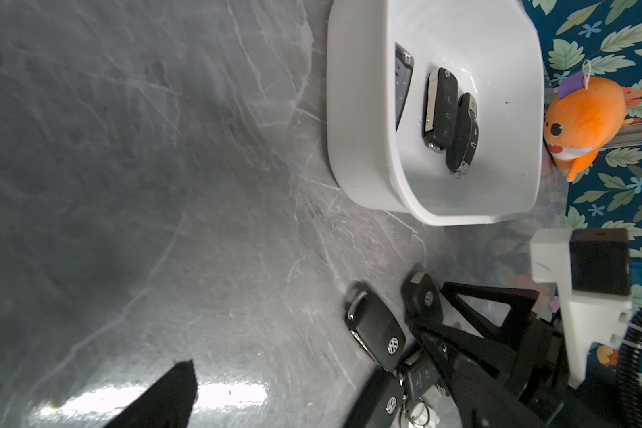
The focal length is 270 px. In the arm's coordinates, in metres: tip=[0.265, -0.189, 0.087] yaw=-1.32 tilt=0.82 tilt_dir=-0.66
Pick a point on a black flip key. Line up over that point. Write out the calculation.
Black flip key: pixel (371, 322)
Going straight down, the gripper lands at: (244, 318)
Gap right in the image ≈ 0.088 m
Gap up in the image ≈ -0.018 m
Image right, in the arm's axes = (cos(yaw), sin(yaw)) = (cos(-1.32), sin(-1.32)) = (0.248, -0.969)
Image up, in the arm's axes = (-sin(yaw), cos(yaw)) = (0.969, 0.248)
Move = gap right * image right + gap up * image up = 0.088 * (0.248, -0.969) + (-0.018) * (0.969, 0.248) = (0.004, -0.090) m
Goal = tip + move = (0.265, -0.189) + (0.004, -0.090) = (0.269, -0.279) m
Length of the move = sqrt(0.004^2 + (-0.090)^2) = 0.090 m
Lined up before the move (within 0.02 m)? 0.090 >= 0.02, so no
